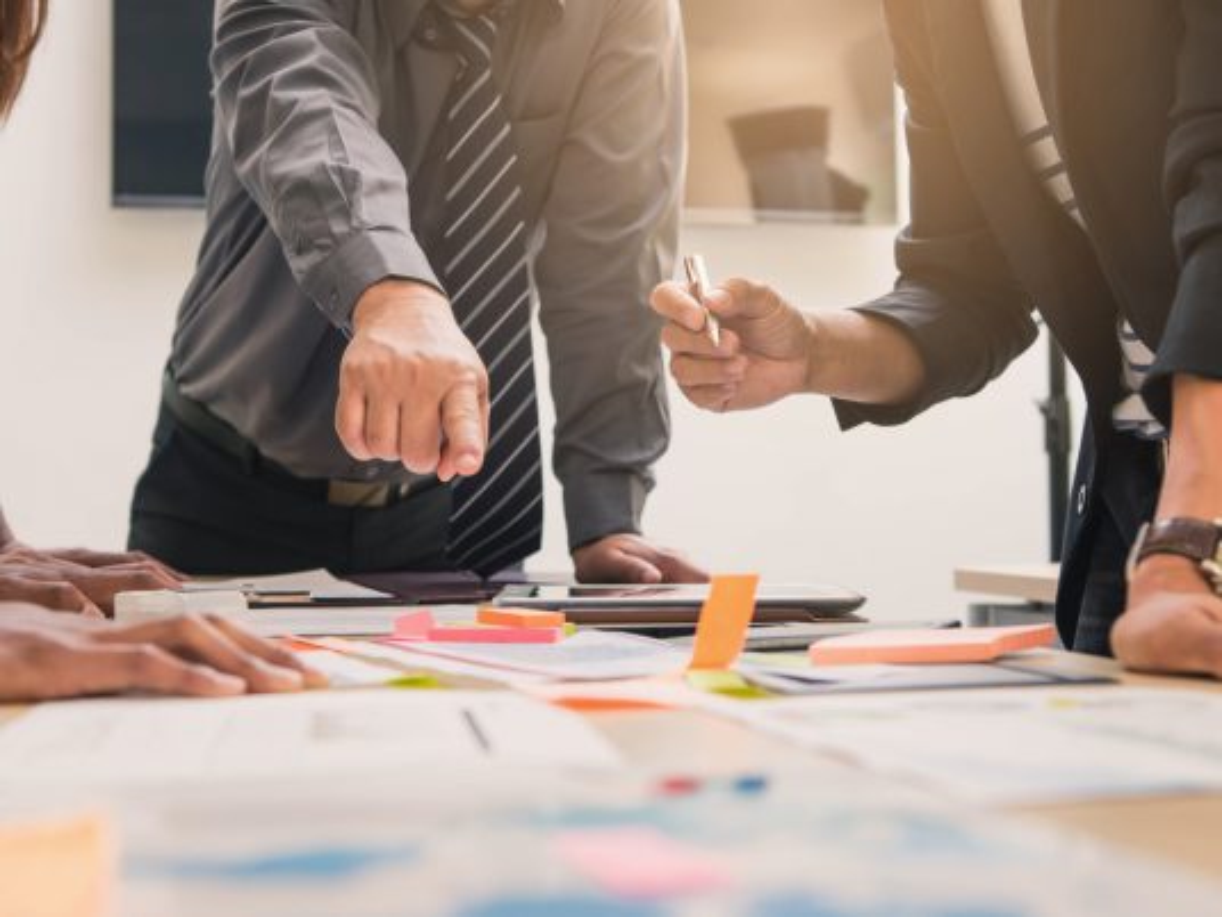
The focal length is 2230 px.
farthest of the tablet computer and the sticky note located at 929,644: The tablet computer
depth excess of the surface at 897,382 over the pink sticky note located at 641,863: 0.9m
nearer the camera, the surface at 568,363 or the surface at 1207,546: The surface at 1207,546
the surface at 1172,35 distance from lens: 1.5m
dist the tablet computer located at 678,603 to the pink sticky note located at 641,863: 0.6m
